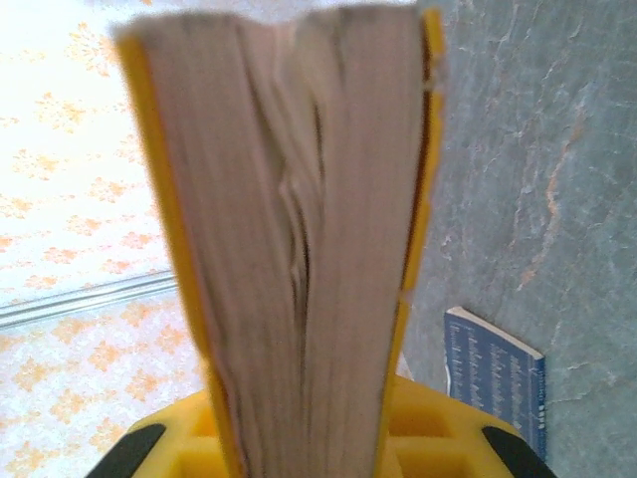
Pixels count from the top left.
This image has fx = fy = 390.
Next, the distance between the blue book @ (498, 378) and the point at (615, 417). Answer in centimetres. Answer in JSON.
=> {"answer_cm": 12.4}
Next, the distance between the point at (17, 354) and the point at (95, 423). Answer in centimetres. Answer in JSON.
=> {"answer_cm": 20.5}
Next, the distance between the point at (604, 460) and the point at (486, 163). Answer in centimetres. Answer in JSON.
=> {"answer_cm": 27.4}
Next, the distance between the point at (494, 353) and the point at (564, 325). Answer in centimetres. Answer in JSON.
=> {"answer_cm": 10.3}
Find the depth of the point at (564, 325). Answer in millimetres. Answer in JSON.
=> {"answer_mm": 329}
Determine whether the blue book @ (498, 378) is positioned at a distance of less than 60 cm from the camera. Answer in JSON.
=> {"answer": true}
